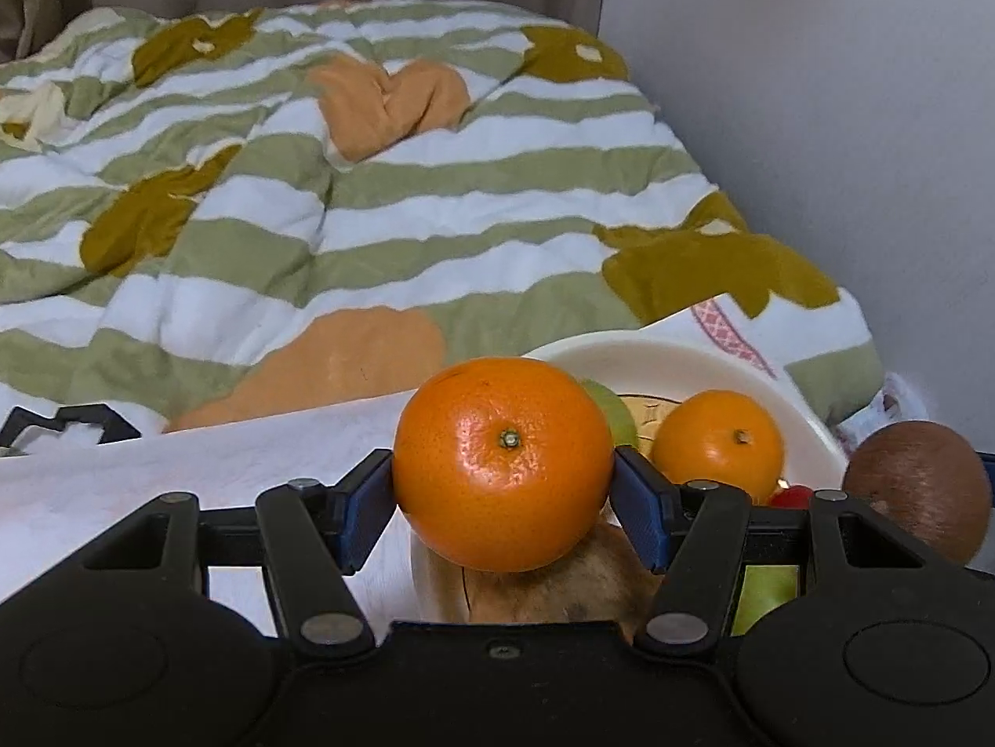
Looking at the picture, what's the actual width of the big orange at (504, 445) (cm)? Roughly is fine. approximately 5 cm
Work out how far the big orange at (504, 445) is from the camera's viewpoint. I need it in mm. approximately 131 mm
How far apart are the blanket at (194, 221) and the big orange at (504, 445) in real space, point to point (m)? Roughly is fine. approximately 0.49 m
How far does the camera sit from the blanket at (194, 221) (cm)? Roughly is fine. approximately 50 cm
